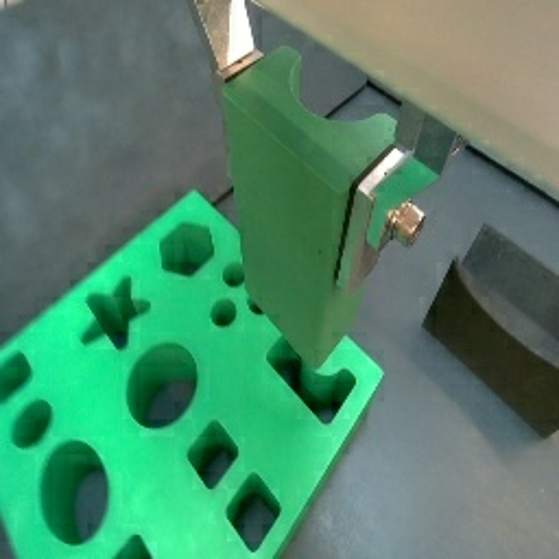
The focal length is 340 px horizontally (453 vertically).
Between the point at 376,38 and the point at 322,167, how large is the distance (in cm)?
4.3

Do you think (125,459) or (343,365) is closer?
(125,459)

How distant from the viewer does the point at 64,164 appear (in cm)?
32.6

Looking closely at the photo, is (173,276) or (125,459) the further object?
(173,276)

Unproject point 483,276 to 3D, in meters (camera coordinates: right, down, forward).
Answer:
(0.219, -0.004, 0.353)

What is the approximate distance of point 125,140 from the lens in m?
0.35

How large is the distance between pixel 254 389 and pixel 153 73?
0.28 m

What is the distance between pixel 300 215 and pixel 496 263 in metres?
0.31

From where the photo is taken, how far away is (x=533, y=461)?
27.6 cm

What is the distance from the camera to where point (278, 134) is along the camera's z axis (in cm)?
11.8

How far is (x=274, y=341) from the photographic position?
10.69 inches

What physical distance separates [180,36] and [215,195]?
5.38 inches

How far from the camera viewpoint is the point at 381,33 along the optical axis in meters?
0.07

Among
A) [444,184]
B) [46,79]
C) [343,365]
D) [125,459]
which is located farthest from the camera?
[444,184]

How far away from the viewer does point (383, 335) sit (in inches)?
13.06

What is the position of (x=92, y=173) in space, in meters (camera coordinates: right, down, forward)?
(-0.180, -0.081, 0.340)

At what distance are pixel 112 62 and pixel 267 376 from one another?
0.29 m

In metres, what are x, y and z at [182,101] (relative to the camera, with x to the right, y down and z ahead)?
(-0.103, -0.153, 0.385)

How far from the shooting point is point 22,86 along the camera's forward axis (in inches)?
12.01

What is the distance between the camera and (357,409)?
24.6 cm

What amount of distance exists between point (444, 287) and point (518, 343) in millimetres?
63

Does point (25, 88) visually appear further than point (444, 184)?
No

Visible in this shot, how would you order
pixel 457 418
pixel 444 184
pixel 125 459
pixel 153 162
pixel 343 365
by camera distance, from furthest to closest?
pixel 444 184 > pixel 153 162 > pixel 457 418 > pixel 343 365 > pixel 125 459
